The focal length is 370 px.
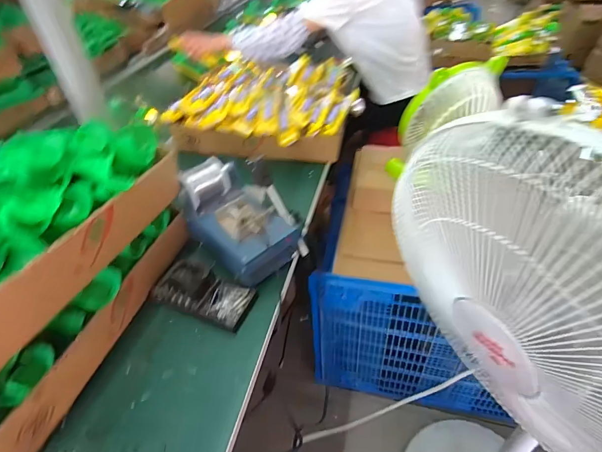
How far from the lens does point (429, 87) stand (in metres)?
0.795

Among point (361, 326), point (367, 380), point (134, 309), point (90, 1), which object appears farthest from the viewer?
point (90, 1)

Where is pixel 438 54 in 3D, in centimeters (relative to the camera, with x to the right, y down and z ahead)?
(67.6, -84.1, 180.5)

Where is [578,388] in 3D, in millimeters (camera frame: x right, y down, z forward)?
(208, 121, 276)

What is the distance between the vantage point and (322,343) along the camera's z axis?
106.9 cm

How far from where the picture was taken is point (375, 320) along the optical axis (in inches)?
36.80

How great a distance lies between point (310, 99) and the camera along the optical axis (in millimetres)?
882

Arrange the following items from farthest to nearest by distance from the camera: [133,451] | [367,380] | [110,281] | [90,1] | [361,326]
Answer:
[90,1], [367,380], [361,326], [110,281], [133,451]

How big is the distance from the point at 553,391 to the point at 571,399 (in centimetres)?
1.3

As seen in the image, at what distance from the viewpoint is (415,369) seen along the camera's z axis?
1036 millimetres

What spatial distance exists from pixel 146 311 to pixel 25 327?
7.97 inches

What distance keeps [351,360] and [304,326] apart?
204mm

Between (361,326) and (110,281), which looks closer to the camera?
(110,281)

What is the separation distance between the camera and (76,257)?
42.2cm

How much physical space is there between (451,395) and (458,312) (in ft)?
2.856

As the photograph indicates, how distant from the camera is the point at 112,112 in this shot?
105.2 centimetres

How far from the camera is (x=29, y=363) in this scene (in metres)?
0.437

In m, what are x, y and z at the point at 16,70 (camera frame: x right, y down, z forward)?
(-0.758, -0.414, 0.983)

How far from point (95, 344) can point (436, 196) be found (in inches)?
18.50

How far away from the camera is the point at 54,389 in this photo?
0.431m

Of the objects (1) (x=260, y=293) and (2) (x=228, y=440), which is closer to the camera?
(2) (x=228, y=440)

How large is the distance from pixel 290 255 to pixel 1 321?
37.5cm

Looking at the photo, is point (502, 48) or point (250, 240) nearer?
point (250, 240)
